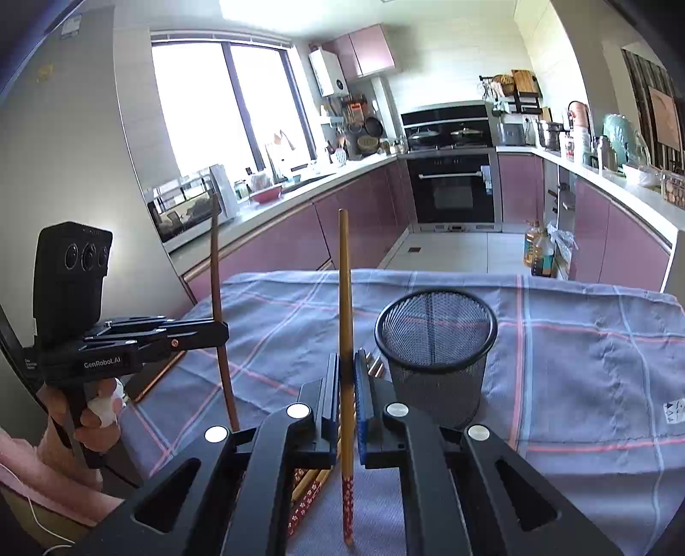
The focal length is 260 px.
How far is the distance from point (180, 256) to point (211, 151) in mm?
1059

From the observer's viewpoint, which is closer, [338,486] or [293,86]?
[338,486]

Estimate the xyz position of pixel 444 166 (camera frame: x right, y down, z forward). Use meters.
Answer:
(0.872, -1.138, 1.992)

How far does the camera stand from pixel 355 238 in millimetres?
1593

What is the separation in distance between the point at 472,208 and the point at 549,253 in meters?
0.981

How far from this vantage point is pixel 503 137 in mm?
1674

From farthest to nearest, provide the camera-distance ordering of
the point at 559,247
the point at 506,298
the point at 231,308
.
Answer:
the point at 559,247
the point at 231,308
the point at 506,298

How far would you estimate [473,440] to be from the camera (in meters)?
0.062

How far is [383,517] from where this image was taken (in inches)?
5.69

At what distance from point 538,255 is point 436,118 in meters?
1.710

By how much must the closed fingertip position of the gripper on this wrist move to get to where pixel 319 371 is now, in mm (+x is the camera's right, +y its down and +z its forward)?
(-31, 52, 172)

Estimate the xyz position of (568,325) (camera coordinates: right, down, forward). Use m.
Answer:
(0.266, 0.035, 0.227)

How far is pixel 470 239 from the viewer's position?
211.9 cm

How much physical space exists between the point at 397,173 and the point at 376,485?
2.454 metres

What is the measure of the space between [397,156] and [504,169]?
98.1 cm

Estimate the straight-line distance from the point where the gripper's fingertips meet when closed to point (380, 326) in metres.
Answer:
0.071

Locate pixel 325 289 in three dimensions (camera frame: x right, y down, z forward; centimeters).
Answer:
(-3.3, -1.2, 45.5)

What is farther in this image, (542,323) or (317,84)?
(317,84)

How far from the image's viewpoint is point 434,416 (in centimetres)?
18.3

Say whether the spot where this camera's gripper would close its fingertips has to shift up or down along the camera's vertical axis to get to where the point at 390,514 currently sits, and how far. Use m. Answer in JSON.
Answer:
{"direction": "down", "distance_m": 0.129}

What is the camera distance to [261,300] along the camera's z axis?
483mm

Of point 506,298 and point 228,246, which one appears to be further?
point 228,246

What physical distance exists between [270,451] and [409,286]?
0.355m

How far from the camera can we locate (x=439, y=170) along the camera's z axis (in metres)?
2.031

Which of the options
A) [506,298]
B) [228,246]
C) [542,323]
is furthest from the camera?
[228,246]

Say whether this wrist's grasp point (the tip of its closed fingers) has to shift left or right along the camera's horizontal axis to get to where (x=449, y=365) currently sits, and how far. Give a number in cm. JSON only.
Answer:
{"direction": "right", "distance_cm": 6.2}

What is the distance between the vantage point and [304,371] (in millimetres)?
305
